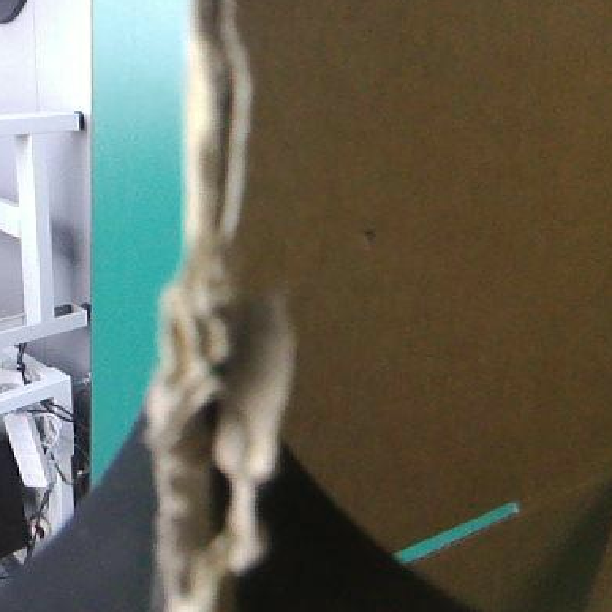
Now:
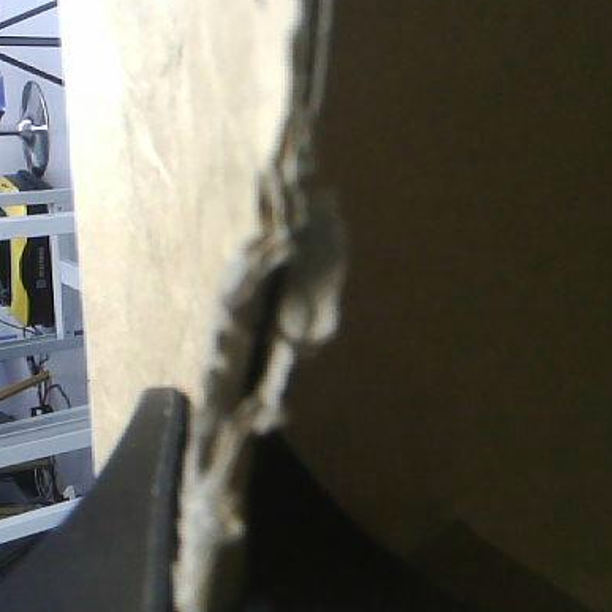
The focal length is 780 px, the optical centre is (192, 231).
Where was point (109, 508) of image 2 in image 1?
on the gripper
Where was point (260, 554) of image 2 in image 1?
on the gripper
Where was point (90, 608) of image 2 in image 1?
on the gripper
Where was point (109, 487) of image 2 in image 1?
on the gripper
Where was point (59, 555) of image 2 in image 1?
on the gripper
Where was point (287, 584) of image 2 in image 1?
on the gripper
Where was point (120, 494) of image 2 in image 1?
on the gripper
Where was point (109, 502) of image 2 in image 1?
on the gripper
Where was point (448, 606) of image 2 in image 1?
on the gripper
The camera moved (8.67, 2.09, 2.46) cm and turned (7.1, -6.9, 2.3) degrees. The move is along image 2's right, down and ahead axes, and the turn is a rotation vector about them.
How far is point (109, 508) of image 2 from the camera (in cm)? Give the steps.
In image 1: it moves with the camera, so can't triangulate
Depth by eye ≈ 8.2 cm
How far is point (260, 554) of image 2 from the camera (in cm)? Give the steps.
In image 1: it moves with the camera, so can't triangulate
Depth by eye ≈ 7.2 cm
